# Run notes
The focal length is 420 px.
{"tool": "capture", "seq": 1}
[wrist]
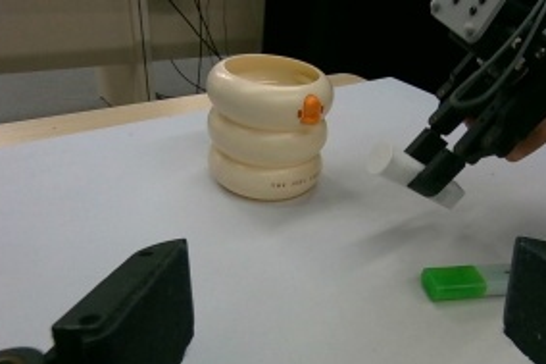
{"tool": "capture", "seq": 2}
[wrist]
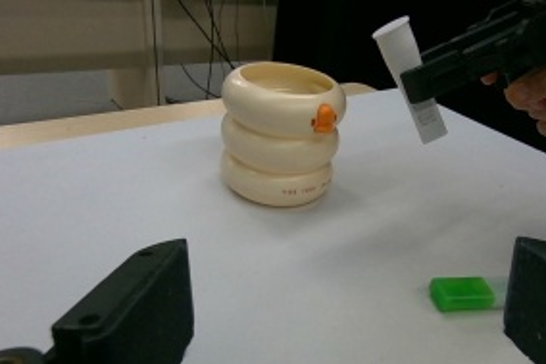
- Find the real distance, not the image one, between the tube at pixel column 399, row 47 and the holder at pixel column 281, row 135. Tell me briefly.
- About 4.1 inches, straight-line.
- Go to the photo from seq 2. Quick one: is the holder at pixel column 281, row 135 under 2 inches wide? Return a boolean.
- False
